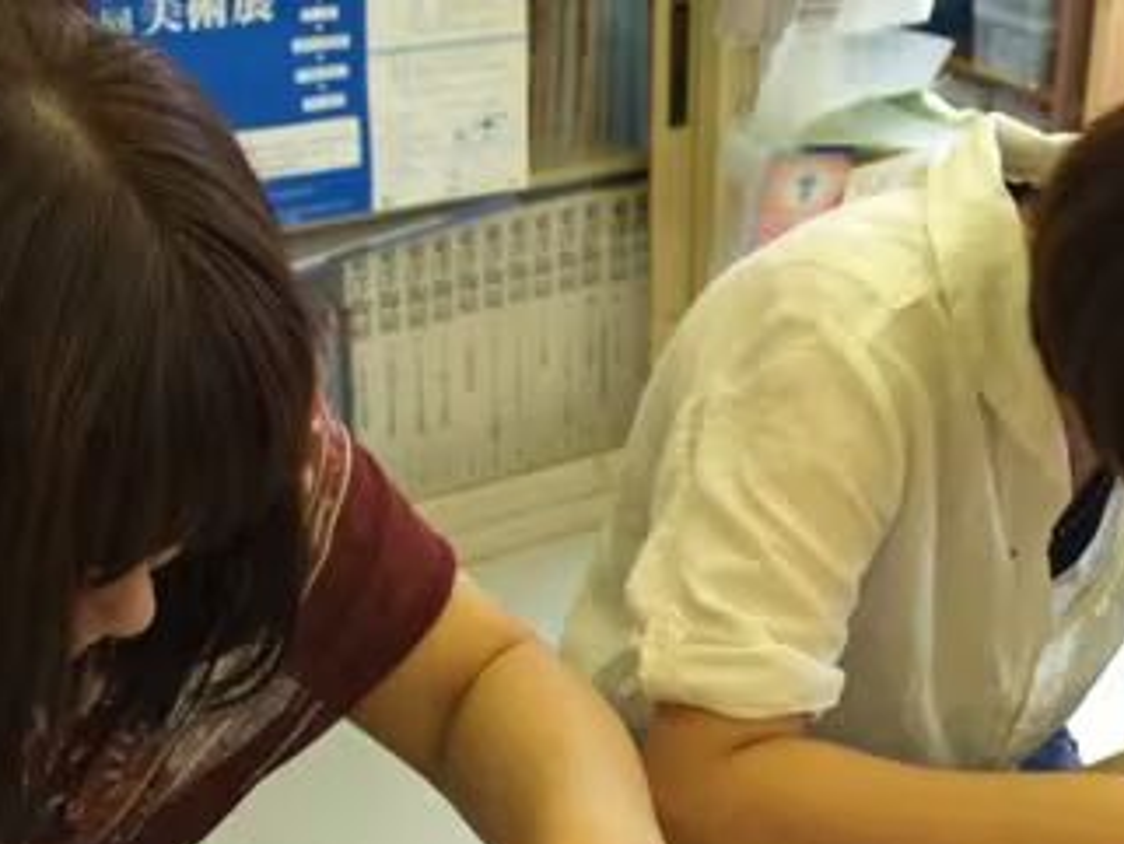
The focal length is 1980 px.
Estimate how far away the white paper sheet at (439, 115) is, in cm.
261.3
